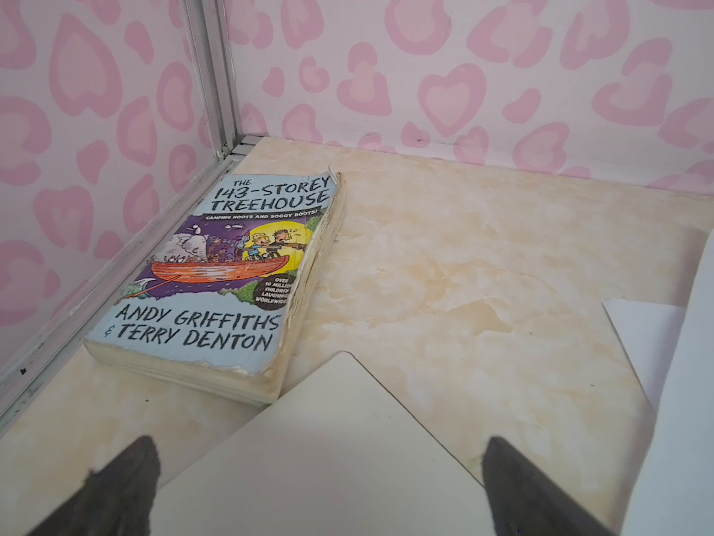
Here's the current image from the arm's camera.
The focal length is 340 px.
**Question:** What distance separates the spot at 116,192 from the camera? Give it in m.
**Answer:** 0.315 m.

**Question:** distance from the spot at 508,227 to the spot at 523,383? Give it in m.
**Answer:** 0.155 m.

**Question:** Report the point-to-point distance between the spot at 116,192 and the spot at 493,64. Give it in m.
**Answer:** 0.418 m.

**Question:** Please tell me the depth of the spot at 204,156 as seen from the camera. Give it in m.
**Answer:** 0.449 m.

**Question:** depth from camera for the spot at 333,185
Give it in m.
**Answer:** 0.293 m.

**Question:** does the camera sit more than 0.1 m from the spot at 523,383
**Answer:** Yes.

